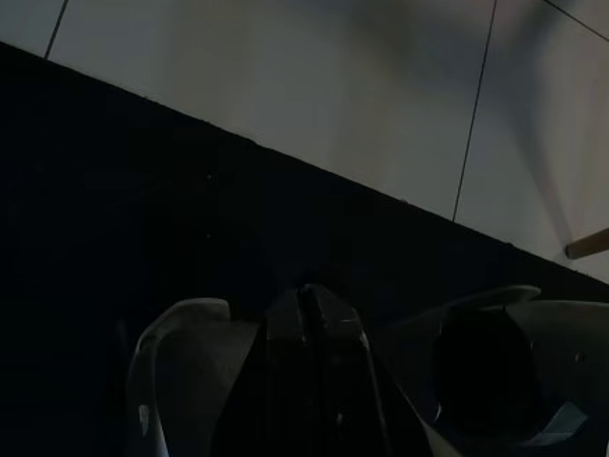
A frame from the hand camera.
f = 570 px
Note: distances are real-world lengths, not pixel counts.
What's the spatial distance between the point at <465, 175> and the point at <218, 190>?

Estimated: 40.6 centimetres.

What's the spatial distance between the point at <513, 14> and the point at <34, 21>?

Estimated: 69.1 centimetres.

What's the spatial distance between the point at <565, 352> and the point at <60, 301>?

Estimated: 38.4 centimetres.

